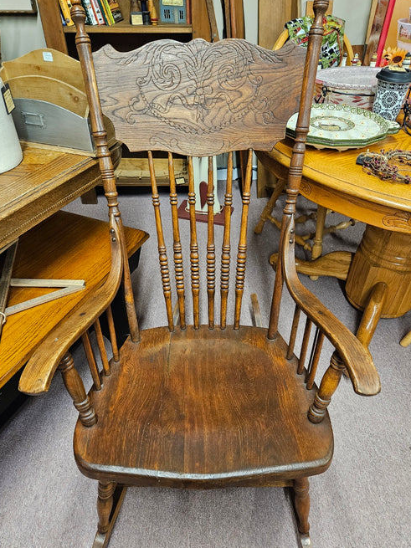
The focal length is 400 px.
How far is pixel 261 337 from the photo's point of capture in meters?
1.13

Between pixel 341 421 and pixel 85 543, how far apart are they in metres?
0.92

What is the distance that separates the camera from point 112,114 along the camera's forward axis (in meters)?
0.97

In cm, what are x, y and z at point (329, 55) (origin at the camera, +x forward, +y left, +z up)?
(199, -62, 108)

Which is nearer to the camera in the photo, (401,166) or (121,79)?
(121,79)

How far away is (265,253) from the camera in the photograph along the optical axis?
2234 mm

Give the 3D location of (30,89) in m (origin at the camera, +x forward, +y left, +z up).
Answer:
(1.33, 0.58, 0.61)

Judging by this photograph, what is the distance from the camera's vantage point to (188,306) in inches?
76.8

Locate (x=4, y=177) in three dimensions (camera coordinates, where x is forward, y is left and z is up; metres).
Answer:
(1.13, 0.56, 0.27)

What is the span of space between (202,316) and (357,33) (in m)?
2.07

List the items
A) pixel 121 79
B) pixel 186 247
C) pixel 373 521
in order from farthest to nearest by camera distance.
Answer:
1. pixel 186 247
2. pixel 373 521
3. pixel 121 79

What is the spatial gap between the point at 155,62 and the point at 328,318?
71cm

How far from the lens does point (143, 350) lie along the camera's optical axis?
1093 mm

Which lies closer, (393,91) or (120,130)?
(120,130)

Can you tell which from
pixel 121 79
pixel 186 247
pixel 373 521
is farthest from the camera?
pixel 186 247

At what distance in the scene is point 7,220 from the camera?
1005 mm

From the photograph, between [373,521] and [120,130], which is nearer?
[120,130]

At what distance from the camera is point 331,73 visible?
64.9 inches

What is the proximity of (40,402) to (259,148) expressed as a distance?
3.97 ft

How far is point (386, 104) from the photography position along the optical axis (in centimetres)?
138

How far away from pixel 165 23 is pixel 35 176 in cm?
174

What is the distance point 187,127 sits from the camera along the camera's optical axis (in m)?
1.01

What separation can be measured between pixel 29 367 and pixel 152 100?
668 millimetres
